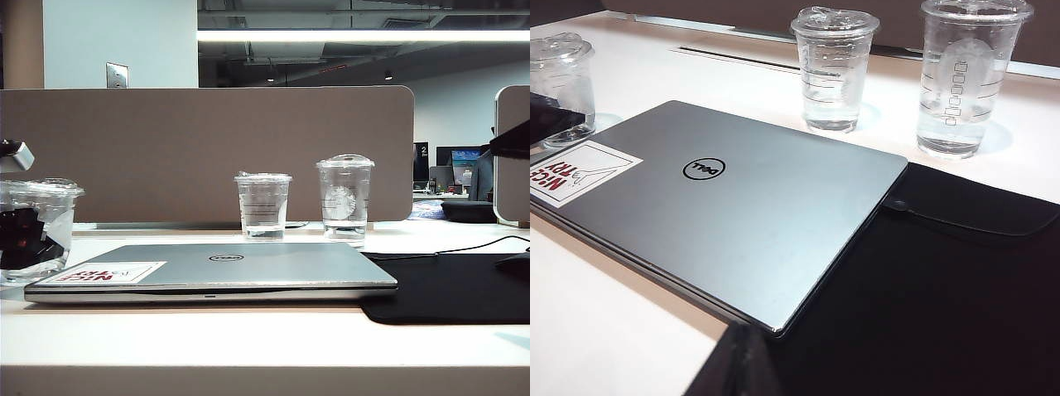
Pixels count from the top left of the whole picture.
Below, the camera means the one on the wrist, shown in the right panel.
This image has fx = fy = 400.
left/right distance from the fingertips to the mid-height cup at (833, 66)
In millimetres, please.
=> 54 millimetres to the right.
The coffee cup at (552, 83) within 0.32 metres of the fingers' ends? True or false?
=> False.
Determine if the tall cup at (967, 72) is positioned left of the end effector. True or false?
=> False.
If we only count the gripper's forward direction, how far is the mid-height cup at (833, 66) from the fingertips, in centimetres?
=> 36.4 centimetres.
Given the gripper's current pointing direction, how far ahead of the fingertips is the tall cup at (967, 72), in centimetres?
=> 30.5 centimetres.
